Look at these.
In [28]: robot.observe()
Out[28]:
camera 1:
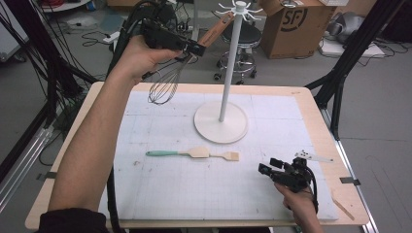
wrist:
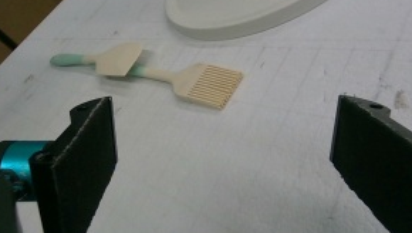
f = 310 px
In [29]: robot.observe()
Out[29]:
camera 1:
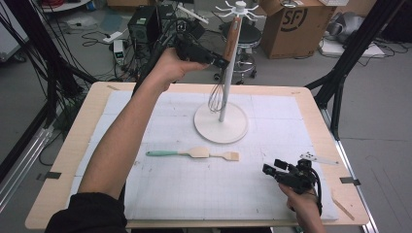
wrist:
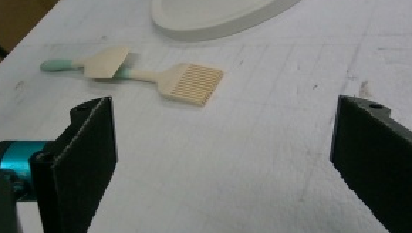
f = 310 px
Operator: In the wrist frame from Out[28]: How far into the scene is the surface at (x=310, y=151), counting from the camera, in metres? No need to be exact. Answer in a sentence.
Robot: The camera sees the surface at (x=310, y=151) at a depth of 0.15 m.
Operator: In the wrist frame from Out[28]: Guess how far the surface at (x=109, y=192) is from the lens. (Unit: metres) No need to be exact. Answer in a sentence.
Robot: From where the picture was taken, the surface at (x=109, y=192) is about 0.20 m away.
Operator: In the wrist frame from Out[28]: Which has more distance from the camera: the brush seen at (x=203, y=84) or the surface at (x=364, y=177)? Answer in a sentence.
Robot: Measured from the camera, the farther of the surface at (x=364, y=177) and the brush seen at (x=203, y=84) is the brush seen at (x=203, y=84).
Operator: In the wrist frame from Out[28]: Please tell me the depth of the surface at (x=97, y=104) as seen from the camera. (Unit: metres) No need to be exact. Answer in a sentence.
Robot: Seen from the camera, the surface at (x=97, y=104) lies at a depth of 0.09 m.
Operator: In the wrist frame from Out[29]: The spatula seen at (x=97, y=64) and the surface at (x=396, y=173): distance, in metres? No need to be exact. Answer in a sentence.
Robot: From the spatula seen at (x=97, y=64) to the surface at (x=396, y=173) it is 0.27 m.
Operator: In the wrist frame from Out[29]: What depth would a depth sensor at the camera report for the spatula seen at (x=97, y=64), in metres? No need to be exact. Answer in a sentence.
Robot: The spatula seen at (x=97, y=64) lies at roughly 0.29 m from the camera.
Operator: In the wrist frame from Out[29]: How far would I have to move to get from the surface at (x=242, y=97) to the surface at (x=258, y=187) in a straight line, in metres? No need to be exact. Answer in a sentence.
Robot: The segment joining the surface at (x=242, y=97) and the surface at (x=258, y=187) has a length of 0.06 m.
